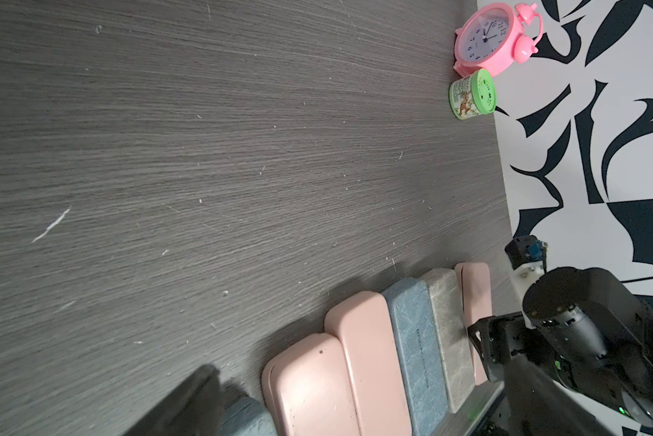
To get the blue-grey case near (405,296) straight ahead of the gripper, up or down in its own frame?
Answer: down
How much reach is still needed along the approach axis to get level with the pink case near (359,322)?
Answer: around 0.164 meters
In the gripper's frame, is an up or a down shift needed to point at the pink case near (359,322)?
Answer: down
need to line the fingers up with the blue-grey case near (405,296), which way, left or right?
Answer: right
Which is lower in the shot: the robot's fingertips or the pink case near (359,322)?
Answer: the robot's fingertips
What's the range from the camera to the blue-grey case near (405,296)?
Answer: around 0.355 meters
